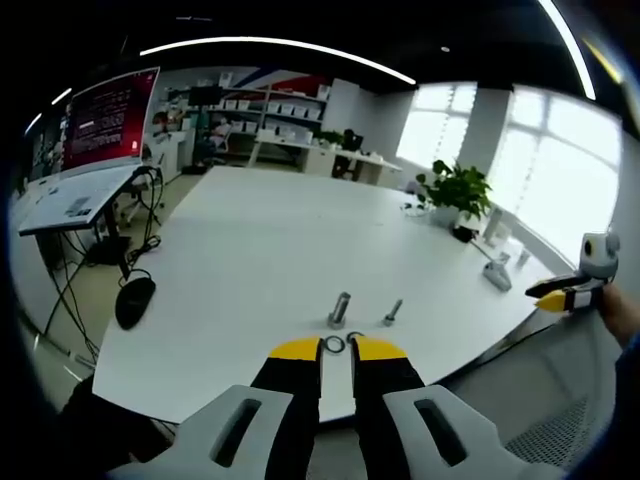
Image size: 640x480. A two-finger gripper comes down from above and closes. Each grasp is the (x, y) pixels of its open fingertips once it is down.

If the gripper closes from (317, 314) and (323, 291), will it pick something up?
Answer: No

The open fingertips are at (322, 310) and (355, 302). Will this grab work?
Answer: Yes

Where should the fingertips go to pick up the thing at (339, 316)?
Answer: [[329, 303], [352, 313]]

